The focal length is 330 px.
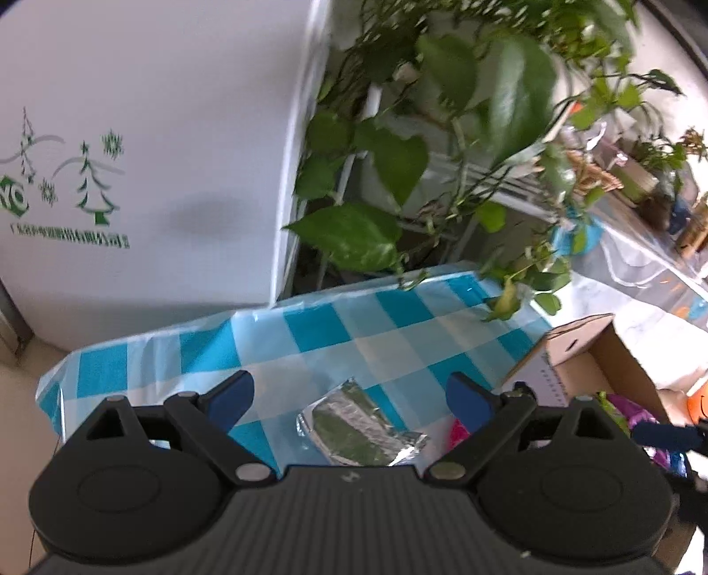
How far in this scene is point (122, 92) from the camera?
164 mm

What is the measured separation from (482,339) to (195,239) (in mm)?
325

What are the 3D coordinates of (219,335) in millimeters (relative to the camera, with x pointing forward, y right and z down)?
(290, -121, 35)

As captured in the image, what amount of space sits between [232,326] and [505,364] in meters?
0.295

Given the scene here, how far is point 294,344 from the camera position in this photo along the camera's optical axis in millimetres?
309

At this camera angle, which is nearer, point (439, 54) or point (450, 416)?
point (439, 54)

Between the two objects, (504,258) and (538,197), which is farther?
(504,258)

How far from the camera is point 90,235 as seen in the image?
259 mm

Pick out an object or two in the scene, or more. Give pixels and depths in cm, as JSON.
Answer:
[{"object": "white fridge", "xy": [155, 155], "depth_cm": 20.7}, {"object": "silver-green snack packet", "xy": [354, 425], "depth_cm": 22.9}, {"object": "box", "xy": [589, 354], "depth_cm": 36.0}, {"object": "blue-checked tablecloth", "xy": [310, 327], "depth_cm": 32.7}]

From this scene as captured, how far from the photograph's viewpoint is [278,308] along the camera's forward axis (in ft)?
1.090

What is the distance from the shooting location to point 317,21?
154mm

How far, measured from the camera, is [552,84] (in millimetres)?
141

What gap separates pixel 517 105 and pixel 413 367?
0.811ft

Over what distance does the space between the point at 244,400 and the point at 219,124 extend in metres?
0.184

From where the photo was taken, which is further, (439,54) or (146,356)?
(146,356)

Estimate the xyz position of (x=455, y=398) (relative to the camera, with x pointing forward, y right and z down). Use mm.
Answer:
(127, 44, 42)

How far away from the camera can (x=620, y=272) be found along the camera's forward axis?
0.435 m

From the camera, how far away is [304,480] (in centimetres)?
5.7
